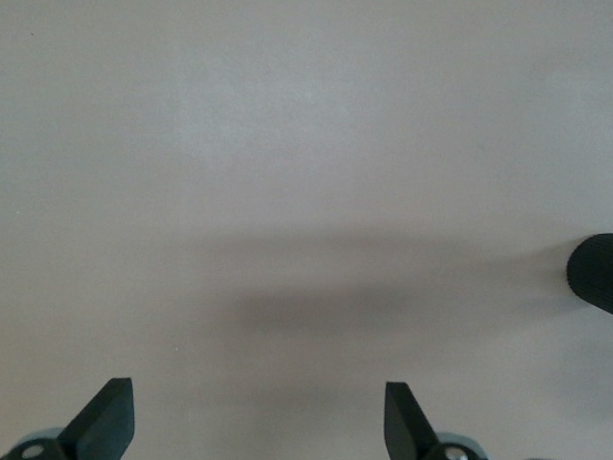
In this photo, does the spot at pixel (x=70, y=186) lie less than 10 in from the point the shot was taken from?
No

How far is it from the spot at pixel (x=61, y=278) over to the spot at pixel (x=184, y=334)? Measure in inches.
Around 6.7 in, point to point.

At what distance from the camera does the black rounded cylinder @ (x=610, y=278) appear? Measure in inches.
The black rounded cylinder @ (x=610, y=278) sits about 19.3 in away.

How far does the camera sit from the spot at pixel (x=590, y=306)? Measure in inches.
Roughly 22.5 in.

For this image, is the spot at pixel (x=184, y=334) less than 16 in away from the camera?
No

